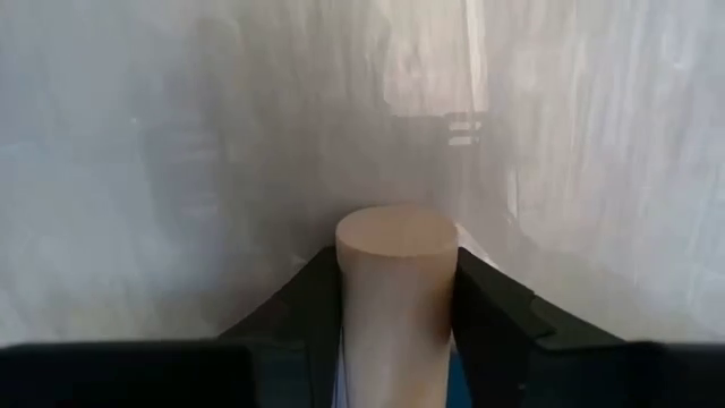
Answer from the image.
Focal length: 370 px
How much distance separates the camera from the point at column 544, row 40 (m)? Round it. Depth: 0.09m.
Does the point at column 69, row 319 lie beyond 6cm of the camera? Yep.
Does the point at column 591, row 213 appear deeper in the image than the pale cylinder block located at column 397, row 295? Yep.
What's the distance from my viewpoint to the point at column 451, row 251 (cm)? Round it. About 8cm.
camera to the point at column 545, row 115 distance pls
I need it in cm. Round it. Looks like 10cm.
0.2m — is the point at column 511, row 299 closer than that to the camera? Yep.
